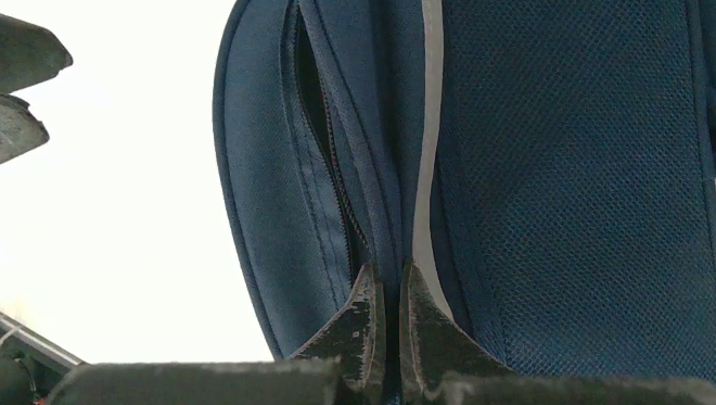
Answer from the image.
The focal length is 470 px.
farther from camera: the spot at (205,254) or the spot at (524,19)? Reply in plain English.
The spot at (205,254) is more distant.
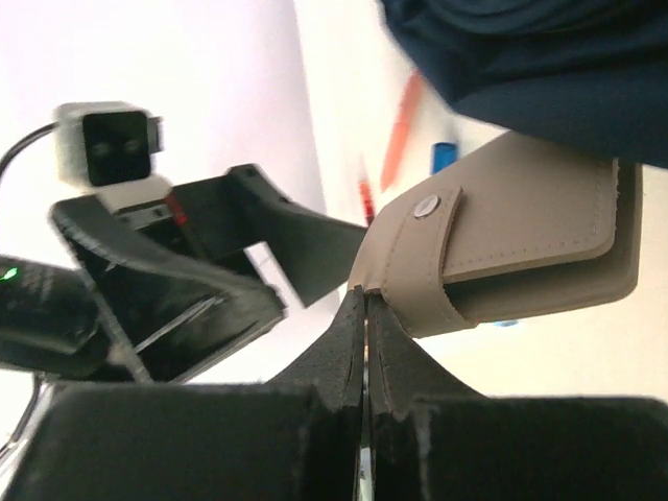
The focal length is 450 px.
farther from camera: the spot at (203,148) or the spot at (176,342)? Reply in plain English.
The spot at (203,148) is more distant.
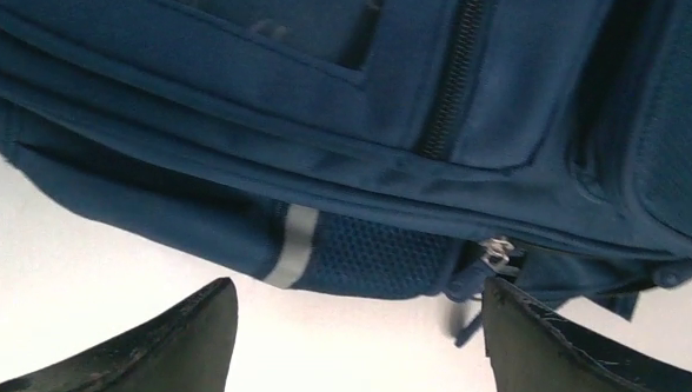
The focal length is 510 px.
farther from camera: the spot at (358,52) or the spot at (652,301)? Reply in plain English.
The spot at (652,301) is more distant.
